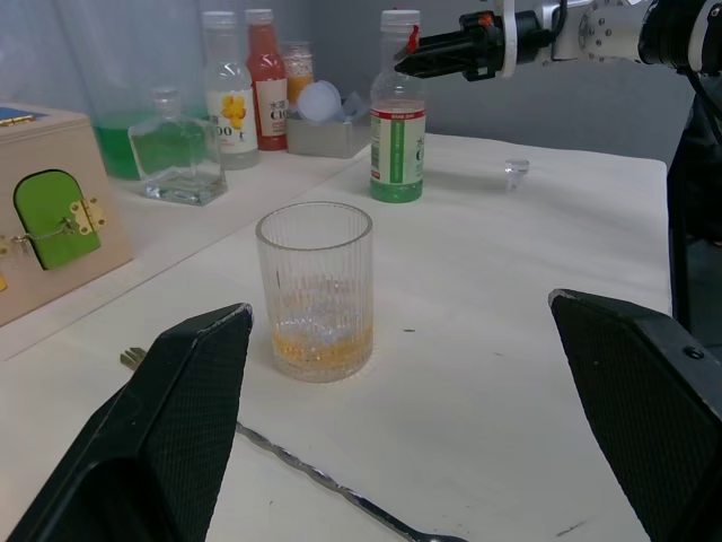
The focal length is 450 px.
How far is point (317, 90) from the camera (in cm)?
62.0
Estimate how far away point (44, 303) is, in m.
0.346
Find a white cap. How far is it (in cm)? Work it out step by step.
Location: (395, 19)
Edge pixels: (381, 21), (420, 21)
Size in the image = 420 - 381 = 39 px
Real size ~ 3.8 cm
Distance = focal length * real size / size in the image = 450 * 3.8 / 39 = 43.8 cm
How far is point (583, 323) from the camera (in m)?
0.087
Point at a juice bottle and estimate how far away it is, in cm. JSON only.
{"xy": [266, 68], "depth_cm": 64.4}
